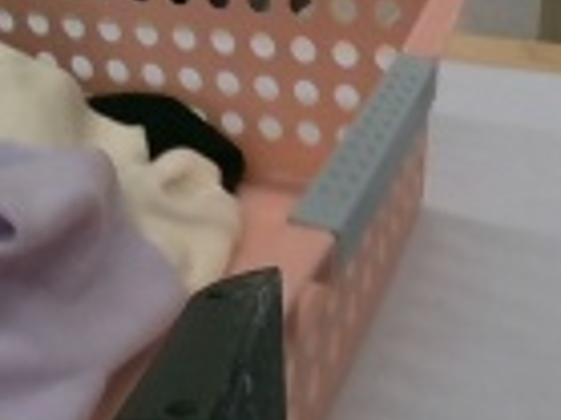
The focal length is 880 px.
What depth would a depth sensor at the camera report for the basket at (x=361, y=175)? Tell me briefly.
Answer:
Depth: 18.2 cm.
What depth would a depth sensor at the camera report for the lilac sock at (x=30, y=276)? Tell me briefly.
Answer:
Depth: 23.0 cm.
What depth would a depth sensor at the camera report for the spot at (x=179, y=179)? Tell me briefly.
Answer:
Depth: 30.6 cm.
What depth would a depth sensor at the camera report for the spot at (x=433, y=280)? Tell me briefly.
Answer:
Depth: 28.3 cm.
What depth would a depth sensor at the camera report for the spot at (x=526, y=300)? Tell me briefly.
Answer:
Depth: 26.8 cm.
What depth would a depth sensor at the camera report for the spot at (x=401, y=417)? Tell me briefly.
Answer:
Depth: 23.4 cm.
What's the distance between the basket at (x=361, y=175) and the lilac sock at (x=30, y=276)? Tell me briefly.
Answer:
It comes to 9.5 cm.
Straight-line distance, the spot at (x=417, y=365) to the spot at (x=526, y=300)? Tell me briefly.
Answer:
4.5 cm or so.
